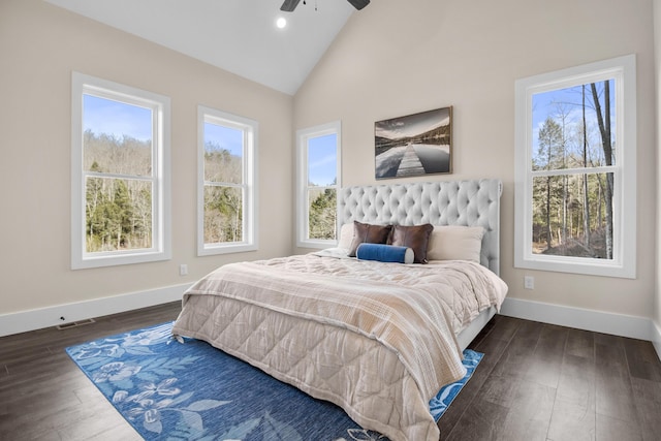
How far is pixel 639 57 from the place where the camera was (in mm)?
2732

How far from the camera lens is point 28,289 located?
2.91 m

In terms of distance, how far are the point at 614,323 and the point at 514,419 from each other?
1.92 metres

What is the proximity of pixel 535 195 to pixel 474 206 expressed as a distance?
0.59 m

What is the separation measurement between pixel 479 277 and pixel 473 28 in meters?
2.71

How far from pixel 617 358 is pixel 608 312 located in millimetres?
667

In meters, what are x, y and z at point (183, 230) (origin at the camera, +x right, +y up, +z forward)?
(-1.80, -0.13, 4.00)

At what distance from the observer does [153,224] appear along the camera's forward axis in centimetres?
383

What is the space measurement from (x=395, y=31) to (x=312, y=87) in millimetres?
1453

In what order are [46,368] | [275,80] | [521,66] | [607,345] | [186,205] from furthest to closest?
[275,80] → [186,205] → [521,66] → [607,345] → [46,368]

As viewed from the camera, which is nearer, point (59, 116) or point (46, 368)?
point (46, 368)

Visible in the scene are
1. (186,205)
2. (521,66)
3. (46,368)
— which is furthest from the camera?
(186,205)

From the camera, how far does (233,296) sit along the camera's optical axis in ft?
7.60

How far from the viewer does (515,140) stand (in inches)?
130

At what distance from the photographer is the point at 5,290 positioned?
9.16 feet

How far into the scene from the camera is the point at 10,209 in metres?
2.81

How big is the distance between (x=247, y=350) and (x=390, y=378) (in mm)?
1098

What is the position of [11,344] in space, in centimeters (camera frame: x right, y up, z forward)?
(-253, -98, 260)

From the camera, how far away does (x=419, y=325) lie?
1.64 m

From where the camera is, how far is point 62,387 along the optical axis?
1.96m

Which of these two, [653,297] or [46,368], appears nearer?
[46,368]

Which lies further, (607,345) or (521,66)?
(521,66)

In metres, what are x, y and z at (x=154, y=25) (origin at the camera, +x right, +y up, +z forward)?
(-1.90, 2.11, 3.54)
